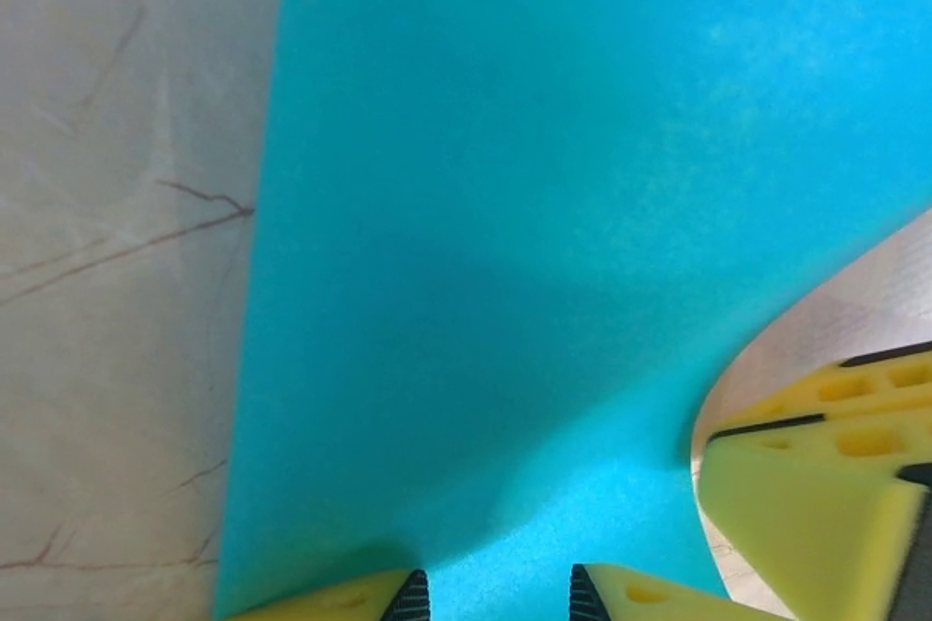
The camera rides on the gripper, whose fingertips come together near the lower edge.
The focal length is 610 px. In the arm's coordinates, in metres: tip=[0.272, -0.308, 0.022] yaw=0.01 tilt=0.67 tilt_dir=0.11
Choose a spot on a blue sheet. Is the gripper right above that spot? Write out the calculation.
Blue sheet: at (542, 200)
Spot straight below the gripper: (469, 574)
Offset right in the picture ≈ 0.013 m
Offset up in the picture ≈ 0.057 m
Picture right, in the arm's axes = (cos(yaw), sin(yaw)) = (cos(0.01), sin(0.01)) = (1.000, 0.010)
Picture up, in the arm's axes = (-sin(yaw), cos(yaw)) = (-0.010, 1.000)
Move = offset right × picture right + offset up × picture up = 0.013 × (1.000, 0.010) + 0.057 × (-0.010, 1.000) = (0.012, 0.057) m
Target = tip + move = (0.272, -0.308) + (0.012, 0.057) = (0.284, -0.251) m
Length of the move = √(0.012² + 0.057²) = 0.058 m
Lined up (within 0.02 m)? 0.058 ≥ 0.02, so no
